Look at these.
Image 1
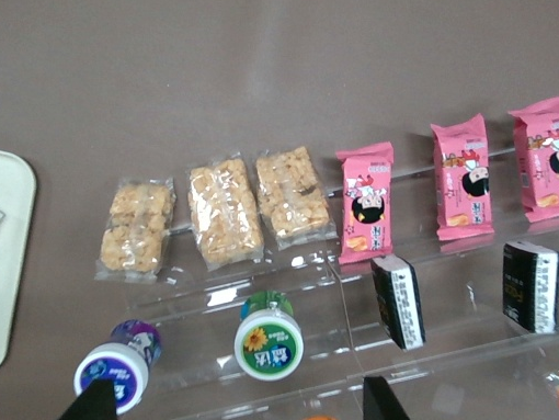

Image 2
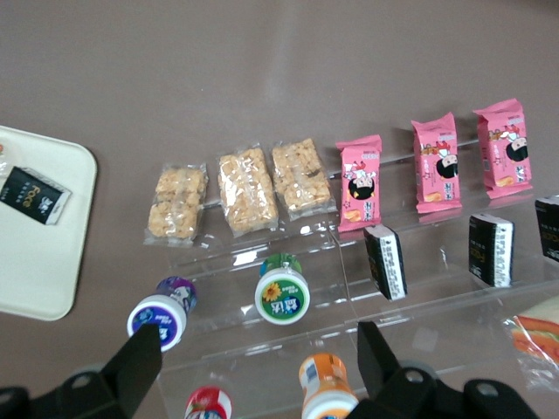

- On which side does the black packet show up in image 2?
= right
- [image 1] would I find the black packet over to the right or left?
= right
